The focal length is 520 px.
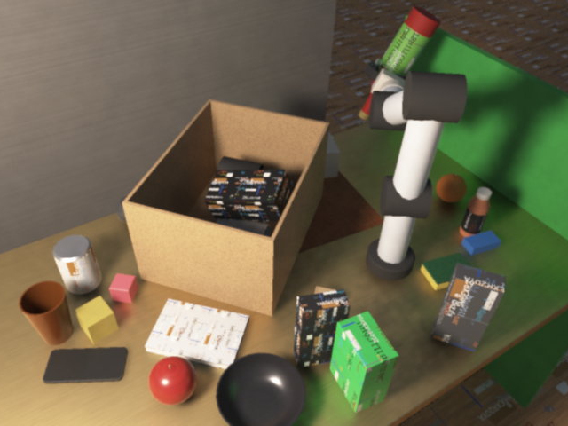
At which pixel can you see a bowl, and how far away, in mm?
(260, 391), 934 mm

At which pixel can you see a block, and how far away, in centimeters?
[481,242], 120.3 centimeters

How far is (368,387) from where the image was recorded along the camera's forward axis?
86.5 centimetres

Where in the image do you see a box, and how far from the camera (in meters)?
[468,306], 0.941 meters

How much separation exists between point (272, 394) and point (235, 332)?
14.4 centimetres

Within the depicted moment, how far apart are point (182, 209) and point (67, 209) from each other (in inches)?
22.26

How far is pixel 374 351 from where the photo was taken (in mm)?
837

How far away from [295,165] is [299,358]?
51.6cm

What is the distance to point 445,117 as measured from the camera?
2.776ft

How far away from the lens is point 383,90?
3.740ft

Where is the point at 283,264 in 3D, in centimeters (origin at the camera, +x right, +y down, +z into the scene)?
(-0.1, 10.5, 105.2)

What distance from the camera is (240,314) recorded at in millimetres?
1043

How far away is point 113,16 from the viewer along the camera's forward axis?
133.4 cm

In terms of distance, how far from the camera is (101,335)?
1.004 m

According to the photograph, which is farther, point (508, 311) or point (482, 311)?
point (508, 311)

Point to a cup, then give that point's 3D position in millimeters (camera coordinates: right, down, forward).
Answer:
(51, 321), at (-421, 197, 939)

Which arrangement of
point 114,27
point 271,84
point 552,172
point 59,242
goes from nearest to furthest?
1. point 59,242
2. point 552,172
3. point 114,27
4. point 271,84

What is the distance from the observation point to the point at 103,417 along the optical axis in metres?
0.895

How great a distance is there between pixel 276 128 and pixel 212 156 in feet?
0.671

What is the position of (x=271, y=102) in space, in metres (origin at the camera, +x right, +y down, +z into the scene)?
(-0.045, -0.384, 1.801)

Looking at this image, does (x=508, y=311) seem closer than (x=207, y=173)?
Yes
